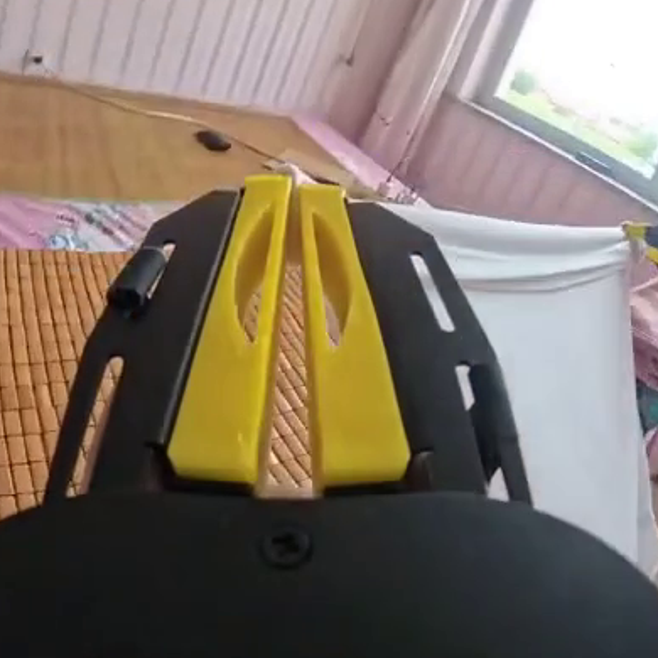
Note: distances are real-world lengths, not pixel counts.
pixel (x=353, y=387) ↔ pixel (x=427, y=127) distance: 2.7 m
pixel (x=550, y=54) distance from viewpoint: 2.1 m
estimated depth of pixel (x=206, y=110): 1.8 m
d(pixel (x=206, y=110), pixel (x=550, y=54)): 1.9 m
lens-to-pixel (x=264, y=64) distance: 2.0 m
